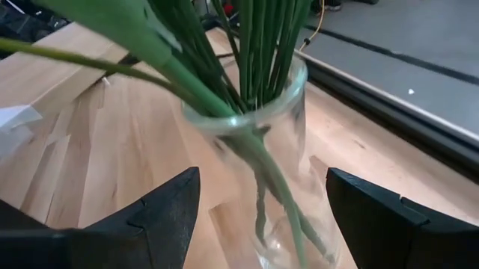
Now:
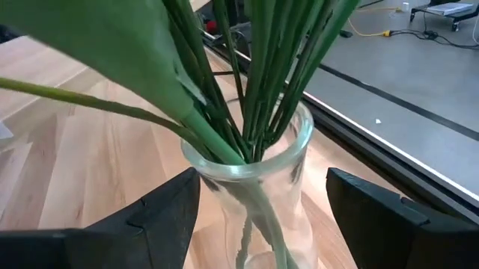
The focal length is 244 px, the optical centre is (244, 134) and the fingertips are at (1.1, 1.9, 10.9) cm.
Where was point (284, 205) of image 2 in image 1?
[288, 159]
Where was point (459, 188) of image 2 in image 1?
out of view
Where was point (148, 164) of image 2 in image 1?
[172, 146]
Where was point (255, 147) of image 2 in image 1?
[256, 106]
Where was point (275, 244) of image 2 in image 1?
[286, 205]
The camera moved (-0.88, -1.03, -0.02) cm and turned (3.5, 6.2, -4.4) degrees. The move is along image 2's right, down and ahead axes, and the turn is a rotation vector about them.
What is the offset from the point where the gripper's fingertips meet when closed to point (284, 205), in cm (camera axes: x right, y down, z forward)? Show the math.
Same point in image 1: (288, 159)
Lens distortion: small
Without the rotation = (288, 159) rotated by (-3.5, -6.2, 4.4) degrees = (259, 176)
Shift in y = 176 − 205 = -29 px
Pixels from centre = 176 − 134 = 42 px
Depth = (focal length × move down − pixels from centre × move ahead) ÷ shift = (244 × (-1.03) − 42 × (-0.02)) ÷ (-29) = (-251.32 − (-0.84)) ÷ (-29) = -250.48 ÷ (-29) = 8.6 cm
Right of the camera = (x − centre x) × depth ÷ focal length = (284 − 244) × 8.6 ÷ 244 = 1.4 cm
Down from the camera = (y − centre y) × depth ÷ focal length = (205 − 134) × 8.6 ÷ 244 = 2.5 cm
From the fingertips = (right, down, depth) − fingertips = (1.4, 2.5, 8.6) − (1.1, 1.9, 10.9) = (0.3, 0.6, -2.3) cm
Would closing now pinch that exact spot? yes
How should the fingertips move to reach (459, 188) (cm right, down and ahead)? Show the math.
Same point in image 1: out of view, so can't triangulate
Depth by eye ≈ 18.9 cm
Right of the camera ≈ 16.9 cm
Down from the camera ≈ 4.3 cm
From the fingertips = (right, down, depth) − fingertips = (16.9, 4.3, 18.9) − (1.1, 1.9, 10.9) = (15.8, 2.4, 8.0) cm
Would closing now pinch that exact spot? no
